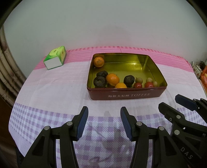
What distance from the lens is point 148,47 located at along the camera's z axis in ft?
1.368

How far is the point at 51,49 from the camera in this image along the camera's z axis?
0.440 metres

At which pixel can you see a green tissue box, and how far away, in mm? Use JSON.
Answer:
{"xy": [55, 59], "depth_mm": 317}

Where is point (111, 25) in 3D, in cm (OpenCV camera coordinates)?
(4.3, -34.4, 34.0)

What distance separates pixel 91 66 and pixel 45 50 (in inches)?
19.02

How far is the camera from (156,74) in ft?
0.809

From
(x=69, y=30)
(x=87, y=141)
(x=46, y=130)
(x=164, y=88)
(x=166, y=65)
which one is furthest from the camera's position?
(x=69, y=30)

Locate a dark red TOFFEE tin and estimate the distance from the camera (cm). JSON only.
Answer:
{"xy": [129, 95], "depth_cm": 20.8}

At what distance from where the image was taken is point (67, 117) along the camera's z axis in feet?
0.638

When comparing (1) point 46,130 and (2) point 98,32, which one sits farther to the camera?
(2) point 98,32

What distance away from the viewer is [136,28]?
0.337 m

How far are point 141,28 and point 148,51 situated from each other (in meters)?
0.152

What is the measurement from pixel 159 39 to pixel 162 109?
1.663 ft

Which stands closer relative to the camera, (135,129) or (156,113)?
(135,129)

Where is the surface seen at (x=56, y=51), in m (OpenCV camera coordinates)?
(-0.249, -0.190, 0.333)

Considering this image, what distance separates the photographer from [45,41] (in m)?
0.377

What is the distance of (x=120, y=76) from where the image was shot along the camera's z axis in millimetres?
281

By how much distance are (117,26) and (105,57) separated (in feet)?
0.764

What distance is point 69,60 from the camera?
0.381 metres
